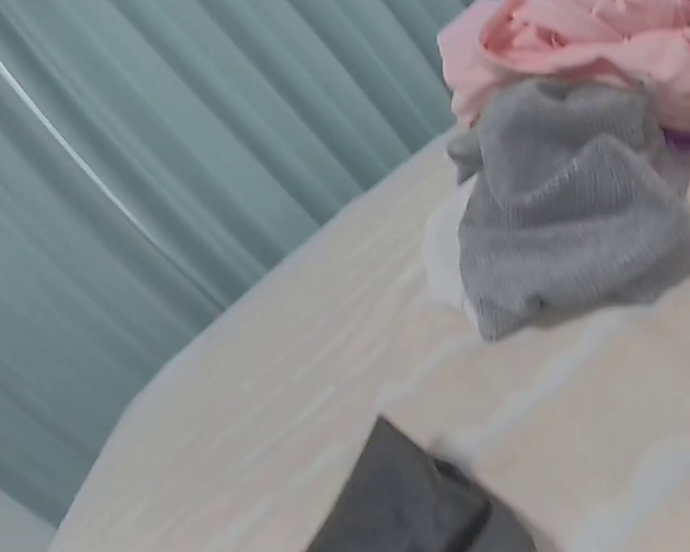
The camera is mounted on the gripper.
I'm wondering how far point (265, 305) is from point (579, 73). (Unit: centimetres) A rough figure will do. approximately 68 centimetres
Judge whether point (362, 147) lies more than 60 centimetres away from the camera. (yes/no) yes
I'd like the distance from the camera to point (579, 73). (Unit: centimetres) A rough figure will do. approximately 22 centimetres
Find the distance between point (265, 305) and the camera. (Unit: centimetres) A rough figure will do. approximately 83 centimetres
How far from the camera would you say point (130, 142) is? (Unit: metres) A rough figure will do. approximately 1.37 metres
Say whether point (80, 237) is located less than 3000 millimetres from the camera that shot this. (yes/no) yes
